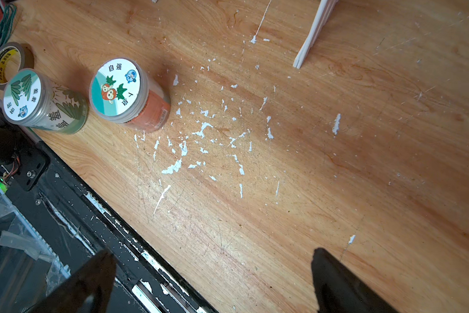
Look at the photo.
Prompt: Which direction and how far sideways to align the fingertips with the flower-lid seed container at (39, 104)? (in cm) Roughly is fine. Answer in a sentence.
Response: In the left-right direction, the flower-lid seed container at (39, 104) is displaced from the claw by 26 cm to the left.

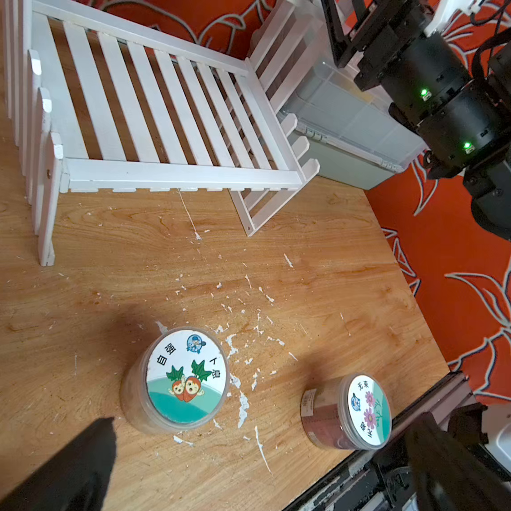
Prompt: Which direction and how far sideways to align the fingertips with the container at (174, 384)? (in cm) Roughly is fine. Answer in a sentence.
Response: In the left-right direction, the container at (174, 384) is displaced from the claw by 7 cm to the left.

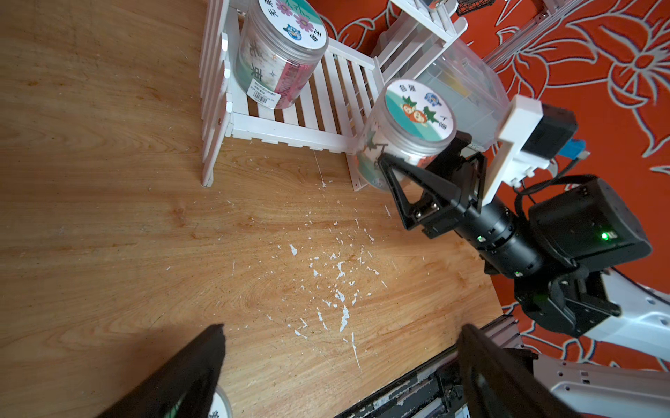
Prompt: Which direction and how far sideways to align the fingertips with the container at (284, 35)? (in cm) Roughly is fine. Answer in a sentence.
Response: In the left-right direction, the container at (284, 35) is displaced from the claw by 5 cm to the left.

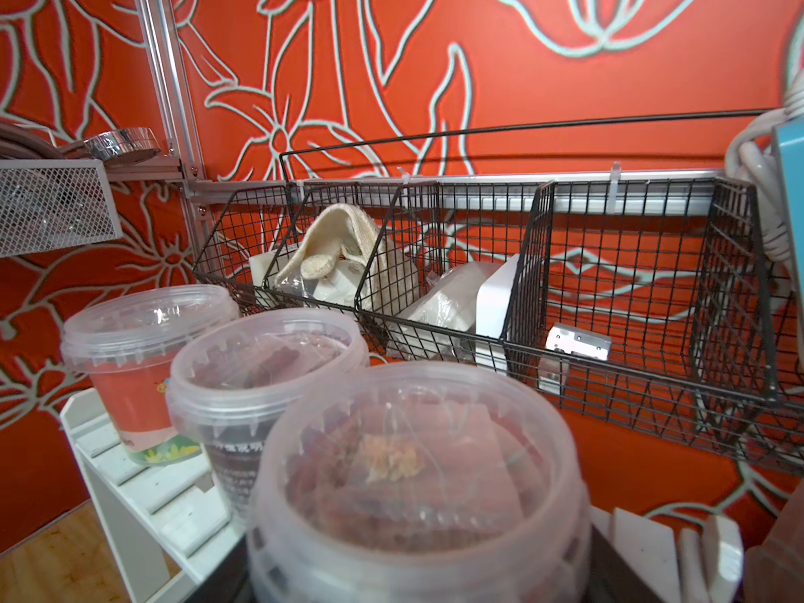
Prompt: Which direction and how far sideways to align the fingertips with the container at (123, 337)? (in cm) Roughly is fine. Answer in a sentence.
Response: In the left-right direction, the container at (123, 337) is displaced from the claw by 13 cm to the left.

